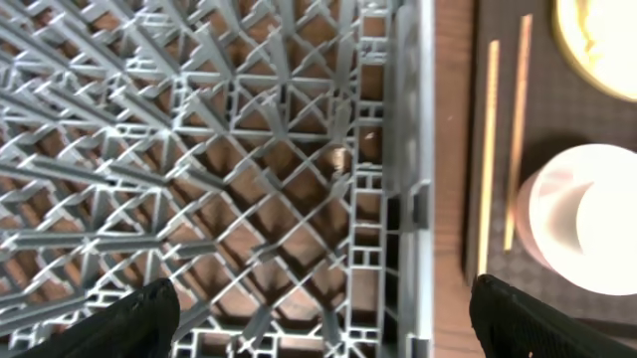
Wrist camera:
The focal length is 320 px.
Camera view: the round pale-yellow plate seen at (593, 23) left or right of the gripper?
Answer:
For the round pale-yellow plate, it's right.
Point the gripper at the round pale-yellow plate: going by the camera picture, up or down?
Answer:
Looks like up.
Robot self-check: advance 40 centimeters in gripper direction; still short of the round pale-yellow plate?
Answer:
No
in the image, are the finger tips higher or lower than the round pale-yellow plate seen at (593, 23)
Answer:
In the image, the finger tips appear lower than the round pale-yellow plate seen at (593, 23).
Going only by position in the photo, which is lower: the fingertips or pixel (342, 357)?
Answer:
In the photo, pixel (342, 357) appears lower than the fingertips.
